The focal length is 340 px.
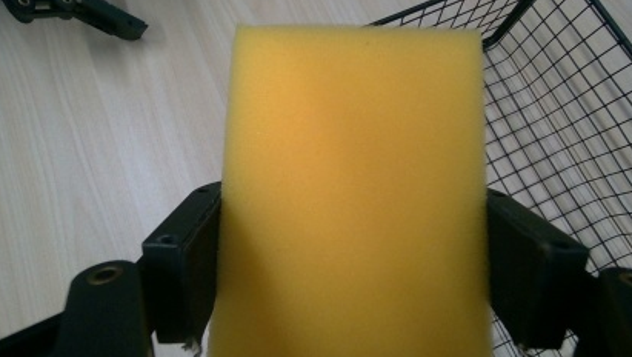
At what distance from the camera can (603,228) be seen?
0.747ft

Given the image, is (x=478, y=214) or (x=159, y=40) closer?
(x=478, y=214)

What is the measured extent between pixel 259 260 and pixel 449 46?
73mm

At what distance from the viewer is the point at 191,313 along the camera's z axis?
2.70 inches

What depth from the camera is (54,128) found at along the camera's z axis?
239mm

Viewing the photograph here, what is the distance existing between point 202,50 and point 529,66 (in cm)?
25.1

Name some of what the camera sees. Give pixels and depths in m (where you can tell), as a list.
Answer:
- yellow sponge [354, 193]: 0.082 m
- black wire basket [571, 108]

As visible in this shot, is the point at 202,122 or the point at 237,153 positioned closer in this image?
the point at 237,153

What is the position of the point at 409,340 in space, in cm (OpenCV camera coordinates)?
(2.2, 3.9, 8.0)

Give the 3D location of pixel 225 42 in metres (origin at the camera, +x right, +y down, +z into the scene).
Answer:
(-0.071, -0.106, 0.257)

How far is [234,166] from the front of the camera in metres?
0.084

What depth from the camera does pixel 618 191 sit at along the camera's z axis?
23.3 cm

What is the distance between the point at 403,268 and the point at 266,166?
0.136ft

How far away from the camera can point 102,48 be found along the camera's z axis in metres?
0.254

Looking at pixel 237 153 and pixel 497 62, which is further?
pixel 497 62

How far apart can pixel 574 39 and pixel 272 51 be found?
28.5cm

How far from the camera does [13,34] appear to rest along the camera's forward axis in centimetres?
25.5

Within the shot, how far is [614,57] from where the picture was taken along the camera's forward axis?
10.15 inches
